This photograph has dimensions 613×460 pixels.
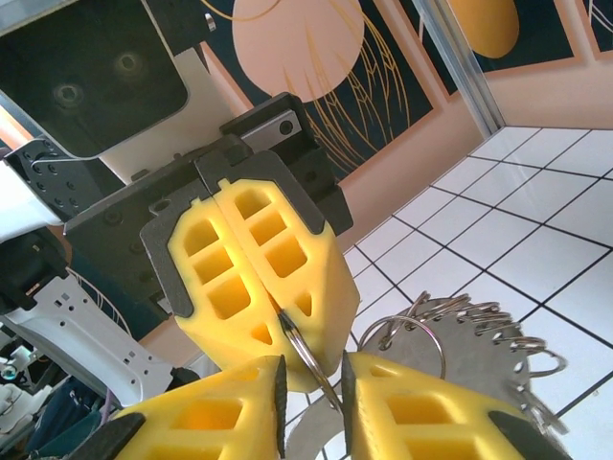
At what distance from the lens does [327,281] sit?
0.10m

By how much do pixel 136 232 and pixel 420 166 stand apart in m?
0.78

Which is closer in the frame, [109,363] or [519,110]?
[109,363]

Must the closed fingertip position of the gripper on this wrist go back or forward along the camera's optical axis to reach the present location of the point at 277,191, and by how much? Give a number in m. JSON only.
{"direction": "forward", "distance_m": 0.030}

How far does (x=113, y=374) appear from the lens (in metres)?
0.45

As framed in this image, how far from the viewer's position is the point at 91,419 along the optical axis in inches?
28.75

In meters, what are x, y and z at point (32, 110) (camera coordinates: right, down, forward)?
(-0.077, -0.035, 0.105)

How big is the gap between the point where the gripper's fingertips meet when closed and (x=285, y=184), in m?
0.06

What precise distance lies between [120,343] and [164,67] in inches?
17.35

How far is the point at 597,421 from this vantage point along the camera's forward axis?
305 mm

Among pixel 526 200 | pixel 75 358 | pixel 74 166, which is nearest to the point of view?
pixel 74 166

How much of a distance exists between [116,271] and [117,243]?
1.2cm

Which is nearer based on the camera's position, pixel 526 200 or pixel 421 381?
pixel 421 381

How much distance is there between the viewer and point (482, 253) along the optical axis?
539 millimetres

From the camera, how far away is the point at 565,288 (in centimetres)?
41.3

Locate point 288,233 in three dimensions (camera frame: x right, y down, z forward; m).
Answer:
(-0.005, 0.000, 0.114)

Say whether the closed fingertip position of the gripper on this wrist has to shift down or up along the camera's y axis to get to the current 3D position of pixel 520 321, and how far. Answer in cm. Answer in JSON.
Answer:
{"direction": "down", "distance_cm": 6.3}

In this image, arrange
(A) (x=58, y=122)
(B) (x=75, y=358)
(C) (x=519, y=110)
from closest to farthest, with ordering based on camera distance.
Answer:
(A) (x=58, y=122) < (B) (x=75, y=358) < (C) (x=519, y=110)

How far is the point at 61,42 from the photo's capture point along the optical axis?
98 millimetres

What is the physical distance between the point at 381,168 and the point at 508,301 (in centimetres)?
44.0

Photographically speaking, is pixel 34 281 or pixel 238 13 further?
pixel 238 13

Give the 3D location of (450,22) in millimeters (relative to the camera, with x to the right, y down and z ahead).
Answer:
(284, -416, 738)

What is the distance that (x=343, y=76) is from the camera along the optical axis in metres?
0.76

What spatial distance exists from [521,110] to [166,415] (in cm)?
85.5

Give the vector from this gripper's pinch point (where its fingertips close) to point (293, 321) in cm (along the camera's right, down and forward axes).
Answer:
(-0.5, -1.1, 0.7)

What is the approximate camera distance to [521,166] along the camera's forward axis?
2.099 feet

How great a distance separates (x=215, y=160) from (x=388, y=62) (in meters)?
0.73
